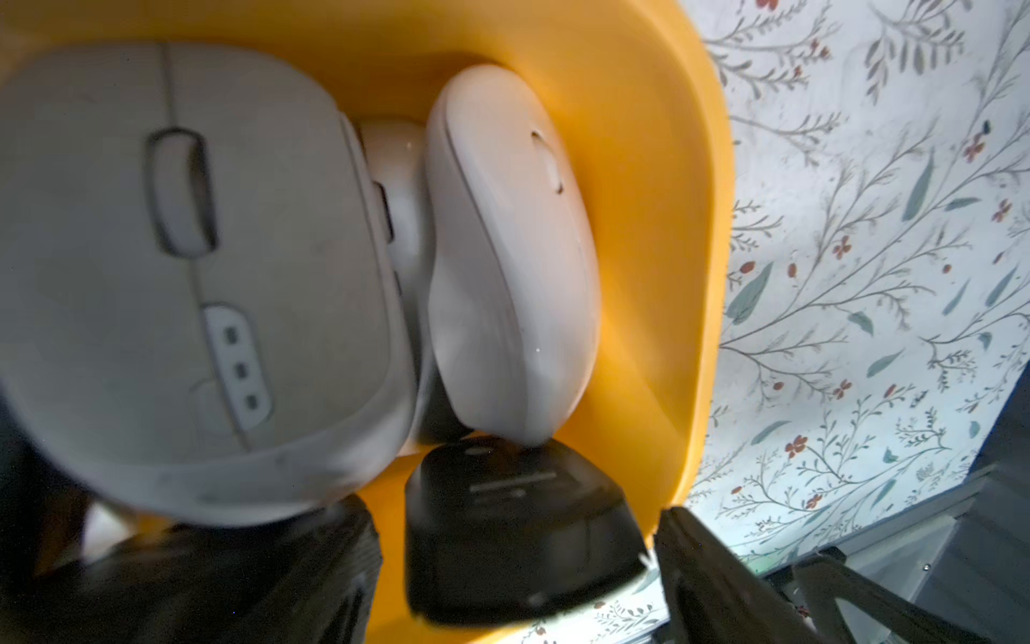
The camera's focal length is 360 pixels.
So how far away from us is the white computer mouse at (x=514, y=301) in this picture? 8.1 centimetres
